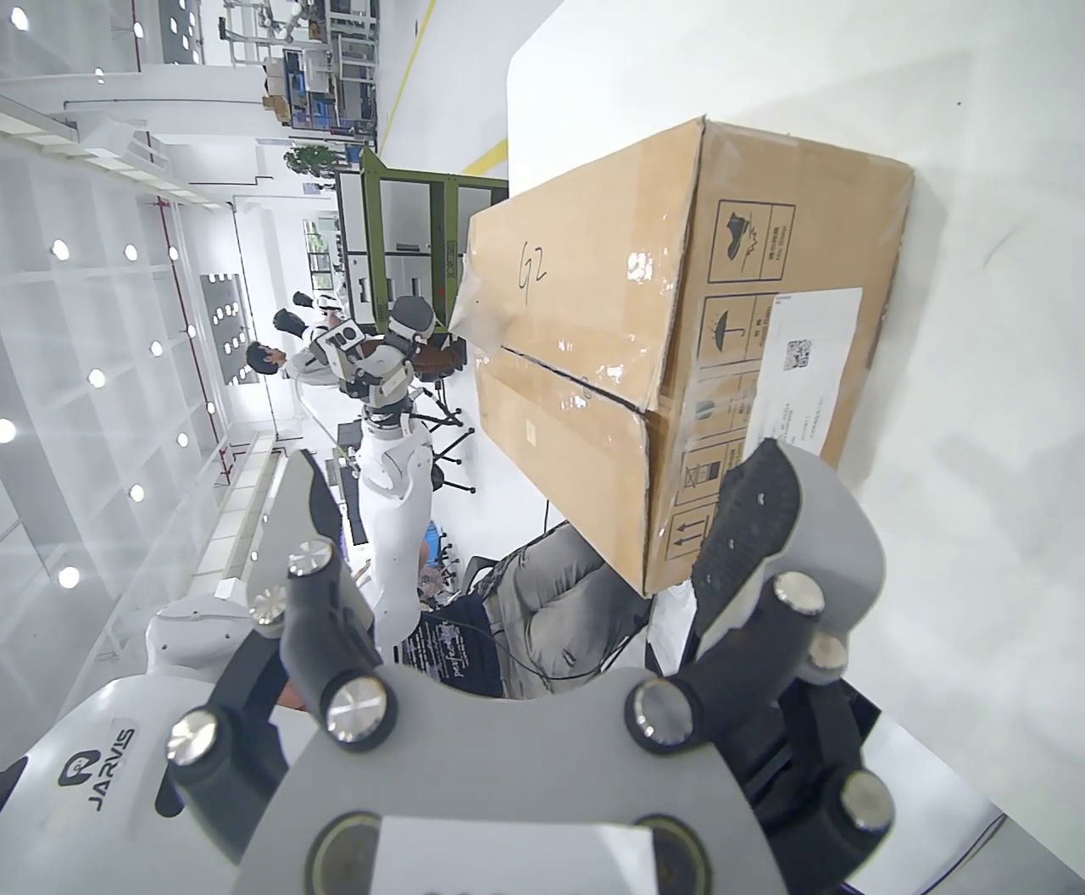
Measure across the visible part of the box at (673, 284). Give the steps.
True span ≈ 23.7 cm
Edges: (611, 564), (710, 122)
Span in pixels = √((710 - 611)² + (564 - 122)²) = 453 px
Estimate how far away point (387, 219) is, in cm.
184.8
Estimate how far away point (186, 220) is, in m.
5.604
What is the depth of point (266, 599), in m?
0.077
